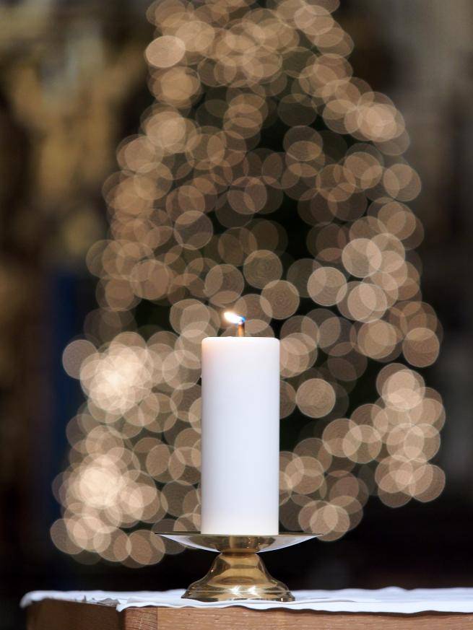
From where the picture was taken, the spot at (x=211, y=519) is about 1.51 m away.
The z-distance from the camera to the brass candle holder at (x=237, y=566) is 1.52 m.
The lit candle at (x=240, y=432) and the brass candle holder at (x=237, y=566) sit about 0.12 m from each other.
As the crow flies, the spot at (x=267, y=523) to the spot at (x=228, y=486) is 0.05 m.
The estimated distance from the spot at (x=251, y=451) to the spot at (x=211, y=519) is 0.07 m.
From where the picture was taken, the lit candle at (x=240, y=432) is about 1.51 m away.
